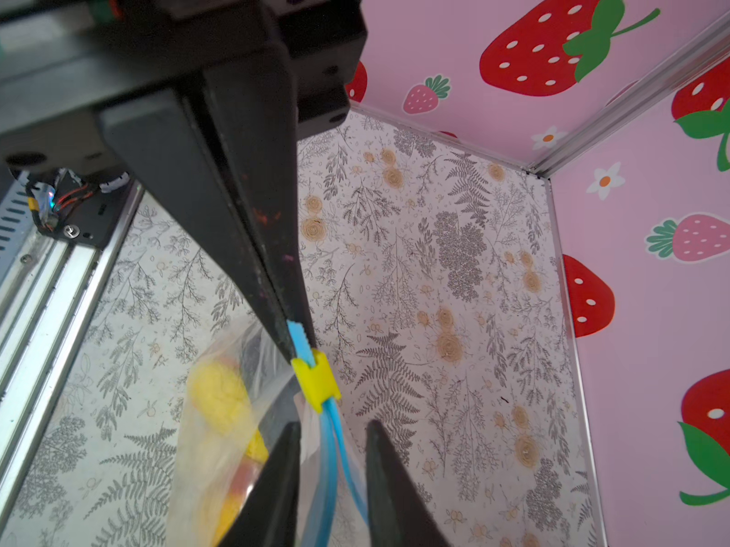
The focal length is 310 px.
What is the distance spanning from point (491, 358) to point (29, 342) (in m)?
0.60

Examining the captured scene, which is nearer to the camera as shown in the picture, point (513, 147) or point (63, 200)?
point (63, 200)

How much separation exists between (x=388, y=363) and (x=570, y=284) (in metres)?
0.43

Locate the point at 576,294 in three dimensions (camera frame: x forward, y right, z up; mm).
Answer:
(630, 395, -37)

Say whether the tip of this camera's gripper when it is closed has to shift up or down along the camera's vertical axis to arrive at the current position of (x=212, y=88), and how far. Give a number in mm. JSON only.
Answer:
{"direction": "up", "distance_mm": 87}

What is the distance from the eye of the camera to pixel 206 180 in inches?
2.77

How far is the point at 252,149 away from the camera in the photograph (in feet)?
0.23

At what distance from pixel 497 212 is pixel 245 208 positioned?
61.4 centimetres

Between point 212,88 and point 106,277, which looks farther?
point 106,277

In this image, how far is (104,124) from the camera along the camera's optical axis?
0.198ft

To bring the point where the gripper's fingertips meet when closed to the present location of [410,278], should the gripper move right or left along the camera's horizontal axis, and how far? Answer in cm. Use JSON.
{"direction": "right", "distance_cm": 8.1}

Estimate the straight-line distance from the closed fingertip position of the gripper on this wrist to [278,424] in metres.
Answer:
0.16

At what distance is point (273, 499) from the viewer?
64 mm

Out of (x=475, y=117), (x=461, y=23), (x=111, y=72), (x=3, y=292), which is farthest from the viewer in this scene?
(x=475, y=117)

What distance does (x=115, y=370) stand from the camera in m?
0.32

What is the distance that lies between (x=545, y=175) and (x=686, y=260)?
12.10 inches

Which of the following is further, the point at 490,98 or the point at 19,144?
the point at 490,98

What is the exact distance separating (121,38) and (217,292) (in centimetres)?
35.9

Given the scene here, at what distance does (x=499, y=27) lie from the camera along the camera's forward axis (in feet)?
1.63

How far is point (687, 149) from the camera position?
1.707ft

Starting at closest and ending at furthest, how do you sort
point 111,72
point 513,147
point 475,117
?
point 111,72 → point 475,117 → point 513,147

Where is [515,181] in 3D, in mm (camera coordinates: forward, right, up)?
(668, 306, 179)

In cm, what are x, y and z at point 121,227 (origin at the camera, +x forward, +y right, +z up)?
(35.7, -31.0, 5.5)

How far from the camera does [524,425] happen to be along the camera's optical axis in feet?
1.62

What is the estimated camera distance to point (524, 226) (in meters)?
0.63

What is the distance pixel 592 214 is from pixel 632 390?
296 mm

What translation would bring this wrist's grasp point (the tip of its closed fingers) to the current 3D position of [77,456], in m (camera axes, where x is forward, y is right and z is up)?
(0.188, -0.278, -0.125)
